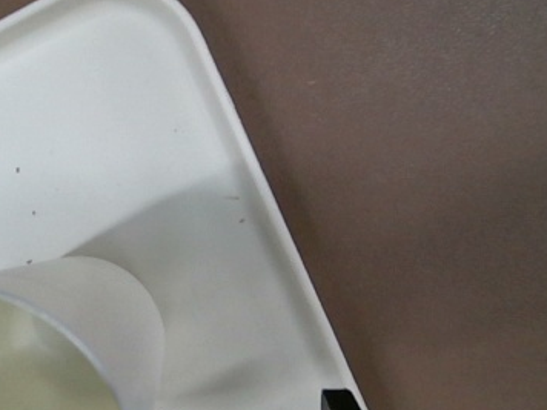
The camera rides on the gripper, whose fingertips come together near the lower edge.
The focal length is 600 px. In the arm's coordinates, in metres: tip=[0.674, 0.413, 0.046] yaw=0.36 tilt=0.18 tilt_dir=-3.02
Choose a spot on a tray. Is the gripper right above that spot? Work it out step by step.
Tray: at (74, 131)
Going straight down, the gripper lands at: (156, 404)
Offset right in the picture ≈ -0.038 m
Offset up in the picture ≈ 0.077 m
Picture right, in the arm's axes = (cos(yaw), sin(yaw)) = (cos(0.36), sin(0.36)) = (0.936, 0.352)
Picture up, in the arm's axes = (-sin(yaw), cos(yaw)) = (-0.352, 0.936)
Move = offset right · picture right + offset up · picture up = -0.038 · (0.936, 0.352) + 0.077 · (-0.352, 0.936) = (-0.063, 0.059) m
New position = tip + move = (0.674, 0.413) + (-0.063, 0.059) = (0.611, 0.472) m
Distance to move = √((-0.063)² + 0.059²) = 0.086 m
Lined up (within 0.02 m)? 0.086 ≥ 0.02, so no
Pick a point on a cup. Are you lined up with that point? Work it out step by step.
Cup: at (46, 378)
Going straight down, the gripper lands at: (156, 404)
Offset right in the picture ≈ -0.047 m
Offset up in the picture ≈ -0.009 m (as if seen from straight overhead; perspective puts the point's pixel above the landing spot)
Picture right, in the arm's axes = (cos(yaw), sin(yaw)) = (cos(0.36), sin(0.36)) = (0.936, 0.352)
Picture up, in the arm's axes = (-sin(yaw), cos(yaw)) = (-0.352, 0.936)
Move = offset right · picture right + offset up · picture up = -0.047 · (0.936, 0.352) + (-0.009) · (-0.352, 0.936) = (-0.041, -0.025) m
New position = tip + move = (0.674, 0.413) + (-0.041, -0.025) = (0.633, 0.388) m
Distance to move = √((-0.041)² + (-0.025)²) = 0.048 m
Lined up (within 0.02 m)? 0.048 ≥ 0.02, so no
